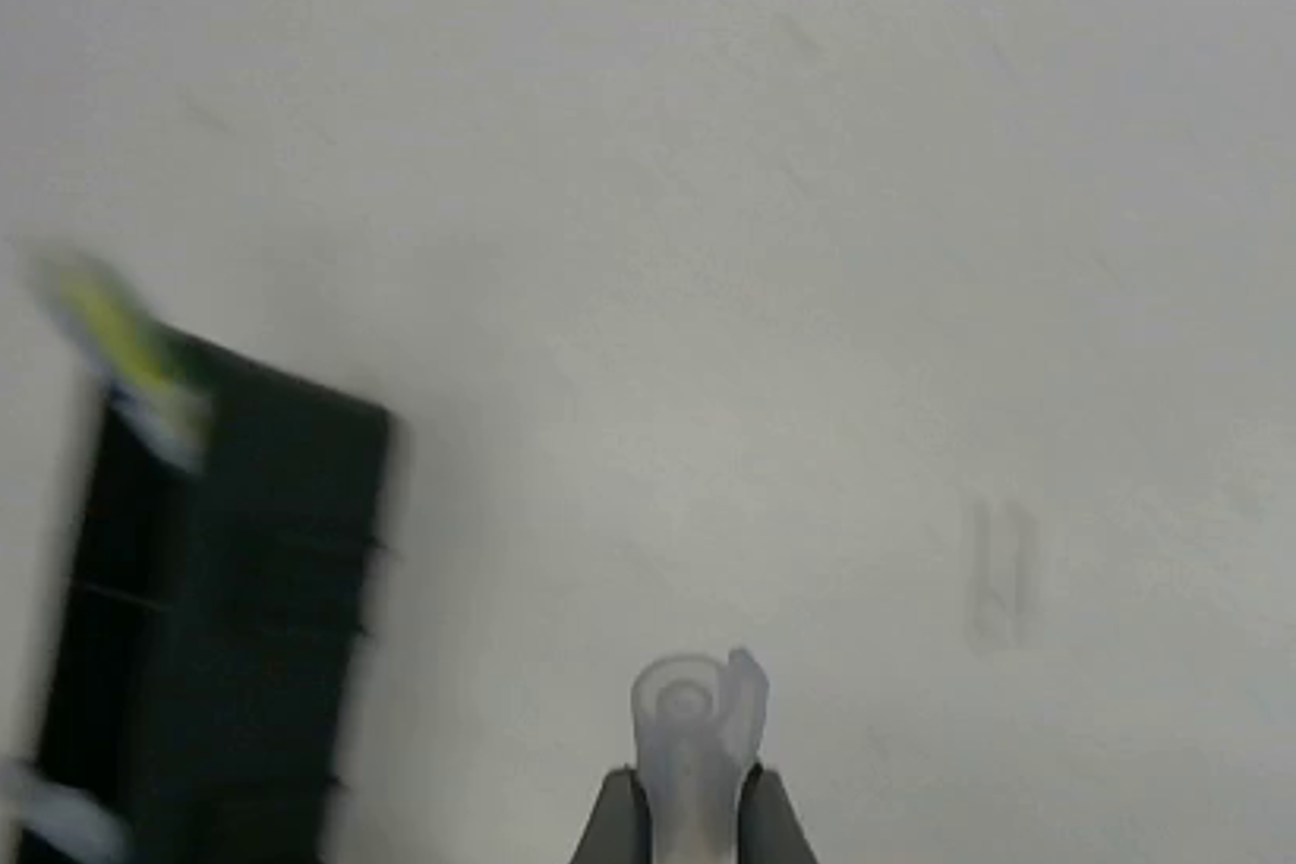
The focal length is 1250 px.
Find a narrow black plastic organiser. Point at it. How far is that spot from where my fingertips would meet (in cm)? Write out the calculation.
Where the fingertips would meet: pixel (704, 767), depth ≈ 14.9 cm
Narrow black plastic organiser: pixel (209, 613), depth ≈ 37.3 cm
Forward = object depth - fingertip depth = 37.3 - 14.9 = 22.4 cm
Right of the fingertips ≈ -15.1 cm
Down from the fingertips ≈ -1.9 cm
Distance = √(forward² + right² + down²) = √(22.4² + (-15.1)² + (-1.9)²) = 27.1 cm
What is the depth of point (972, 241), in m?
0.353
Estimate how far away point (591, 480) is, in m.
0.400
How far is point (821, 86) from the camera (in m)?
0.368
